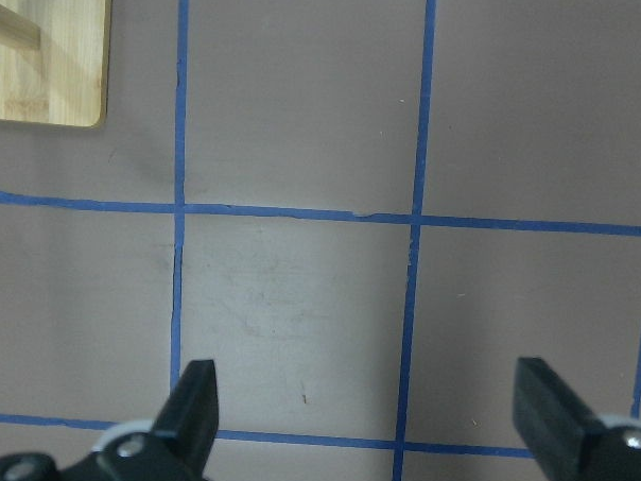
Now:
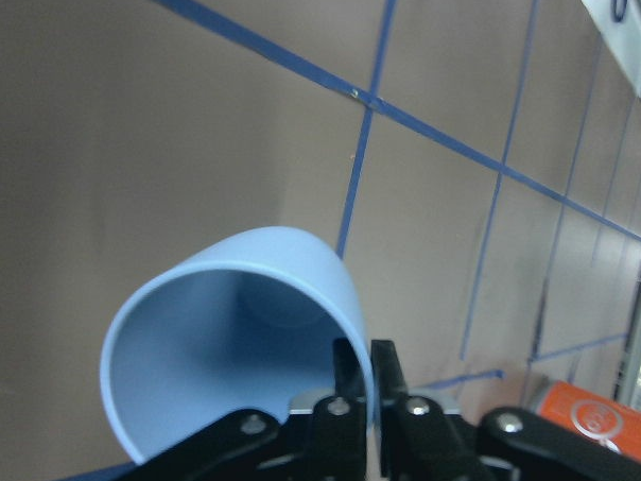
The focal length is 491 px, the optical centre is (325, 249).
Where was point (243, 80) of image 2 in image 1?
out of view
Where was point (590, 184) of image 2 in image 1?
out of view
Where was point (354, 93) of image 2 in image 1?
out of view
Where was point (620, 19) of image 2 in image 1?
out of view
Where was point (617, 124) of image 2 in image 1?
out of view
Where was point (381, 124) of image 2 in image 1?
out of view
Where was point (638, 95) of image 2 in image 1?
out of view
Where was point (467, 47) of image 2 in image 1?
out of view
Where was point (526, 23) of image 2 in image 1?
out of view
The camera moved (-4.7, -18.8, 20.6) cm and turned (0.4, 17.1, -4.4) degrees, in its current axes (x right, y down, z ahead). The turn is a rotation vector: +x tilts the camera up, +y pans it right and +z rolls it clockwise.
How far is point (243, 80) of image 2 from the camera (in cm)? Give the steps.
Match in image 1: out of view, so can't triangulate
Depth by eye ≈ 27.7 cm
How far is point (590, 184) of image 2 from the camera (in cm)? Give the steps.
Match in image 1: out of view, so can't triangulate
Depth by eye ≈ 71.9 cm
